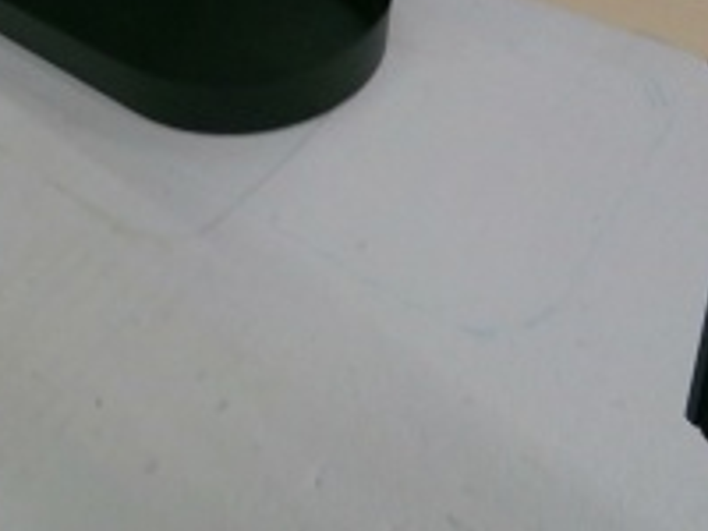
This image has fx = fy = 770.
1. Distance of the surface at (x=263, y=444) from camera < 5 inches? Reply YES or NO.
NO.
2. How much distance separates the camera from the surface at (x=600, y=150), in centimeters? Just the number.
35.0
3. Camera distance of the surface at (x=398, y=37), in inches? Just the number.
15.5
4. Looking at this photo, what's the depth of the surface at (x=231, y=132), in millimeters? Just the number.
345
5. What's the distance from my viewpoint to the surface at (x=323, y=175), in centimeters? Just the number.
33.5
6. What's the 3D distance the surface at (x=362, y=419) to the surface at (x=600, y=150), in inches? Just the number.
6.6
